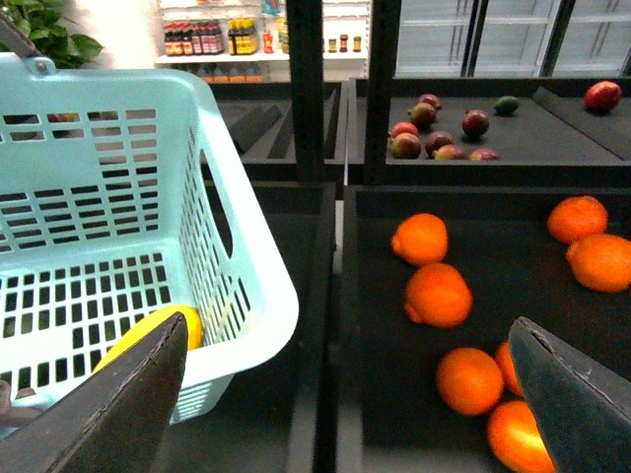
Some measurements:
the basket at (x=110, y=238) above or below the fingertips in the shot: above
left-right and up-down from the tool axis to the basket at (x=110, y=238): left: 23.3 cm; down: 14.2 cm
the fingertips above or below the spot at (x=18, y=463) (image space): above
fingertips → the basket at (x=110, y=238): 40.2 cm
